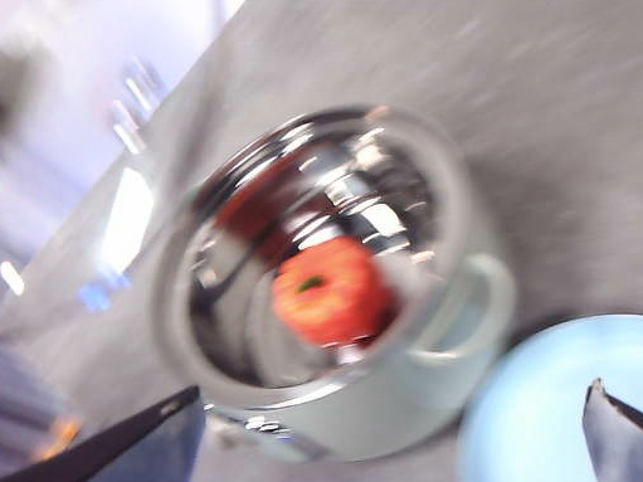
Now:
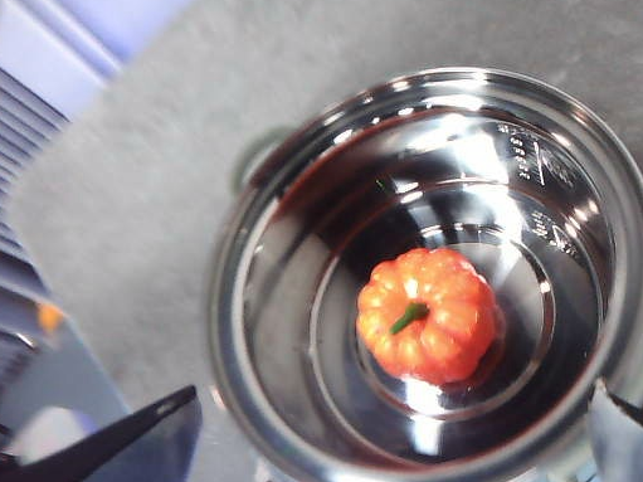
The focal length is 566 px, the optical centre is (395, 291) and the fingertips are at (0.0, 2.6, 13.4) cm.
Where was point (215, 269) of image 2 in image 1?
[166, 277]
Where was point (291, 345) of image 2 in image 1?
[238, 338]
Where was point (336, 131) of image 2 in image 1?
[246, 170]
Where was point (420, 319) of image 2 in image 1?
[320, 286]
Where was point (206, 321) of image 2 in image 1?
[158, 322]
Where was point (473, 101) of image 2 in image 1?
[338, 130]
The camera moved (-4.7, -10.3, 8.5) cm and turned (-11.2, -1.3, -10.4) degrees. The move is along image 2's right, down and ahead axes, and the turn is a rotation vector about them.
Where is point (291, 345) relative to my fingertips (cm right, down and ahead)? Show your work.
Match in image 1: (238, 338)
Lens distortion: small
Without the rotation = (238, 338) rotated by (11.2, 1.3, 10.4) degrees = (255, 200)
Shift in y = 200 − 345 = -145 px
Pixels from centre = 200 − 291 = -91 px
Depth = (focal length × move down − pixels from centre × move ahead) / shift = (566 × (-10.3) − (-91) × 8.5) / (-145) = (-5829.8 − (-773.5)) / (-145) = -5056.3 / (-145) = 34.9 cm
Right of the camera = (x − centre x) × depth / focal length = (291 − 395) × 34.9 / 566 = -6.4 cm
Down from the camera = (y − centre y) × depth / focal length = (345 − 291) × 34.9 / 566 = 3.3 cm
Offset = (right, down, depth) − fingertips = (-6.4, 3.3, 34.9) − (0.0, 2.6, 13.4) = (-6.4, 0.7, 21.5) cm
Between the fingers? no
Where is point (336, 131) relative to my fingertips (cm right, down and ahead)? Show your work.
Match in image 1: (246, 170)
Lens distortion: small
Without the rotation = (246, 170) rotated by (11.2, 1.3, 10.4) degrees = (286, 23)
Shift in y = 23 − 131 = -108 px
Pixels from centre = 23 − 291 = -268 px
Depth = (focal length × move down − pixels from centre × move ahead) / shift = (566 × (-10.3) − (-268) × 8.5) / (-108) = (-5829.8 − (-2278)) / (-108) = -3551.8 / (-108) = 32.9 cm
Right of the camera = (x − centre x) × depth / focal length = (336 − 395) × 32.9 / 566 = -3.4 cm
Down from the camera = (y − centre y) × depth / focal length = (131 − 291) × 32.9 / 566 = -9.3 cm
Offset = (right, down, depth) − fingertips = (-3.4, -9.3, 32.9) − (0.0, 2.6, 13.4) = (-3.4, -11.9, 19.5) cm
Between the fingers? no
